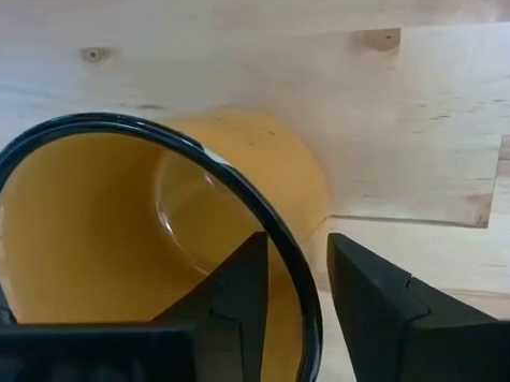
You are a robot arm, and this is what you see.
Does the extended centerline of the gripper come within 5 centimetres of the yellow mug at (122, 200)?
Answer:
No.
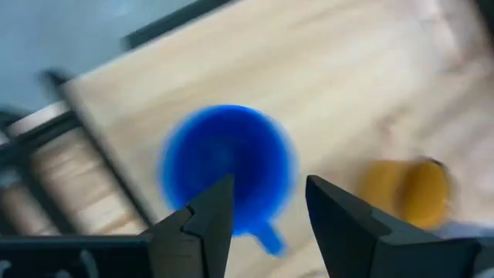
Does the extended centerline of the gripper come within 3 centimetres of the handle at (265, 232)?
Answer:
No.
